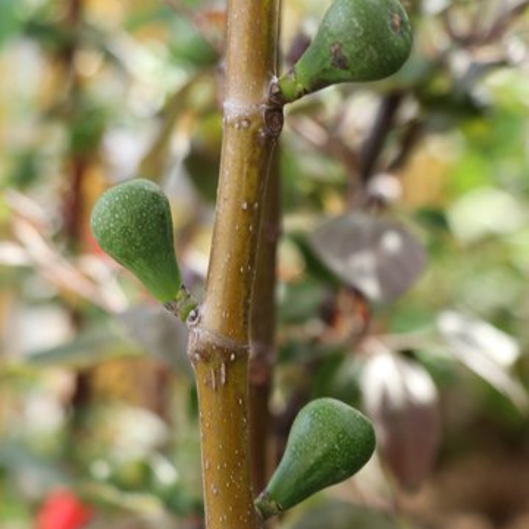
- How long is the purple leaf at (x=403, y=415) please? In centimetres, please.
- Roughly 5.4 centimeters.
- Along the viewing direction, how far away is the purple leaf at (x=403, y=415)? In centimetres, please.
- Somewhere near 69.4 centimeters.
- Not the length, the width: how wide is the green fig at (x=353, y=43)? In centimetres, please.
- It measures about 2.3 centimeters.
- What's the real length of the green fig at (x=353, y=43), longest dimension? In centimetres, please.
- 4.0 centimeters end to end.
